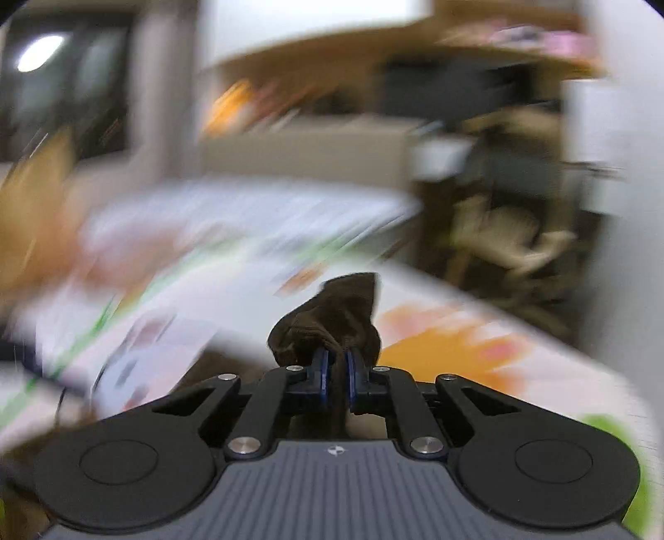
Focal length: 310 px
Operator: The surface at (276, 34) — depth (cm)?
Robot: 129.1 centimeters.
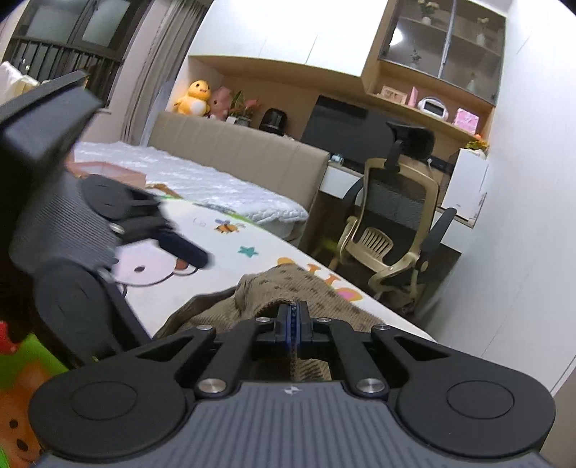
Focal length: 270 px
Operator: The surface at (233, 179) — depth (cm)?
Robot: 148.5 centimeters.
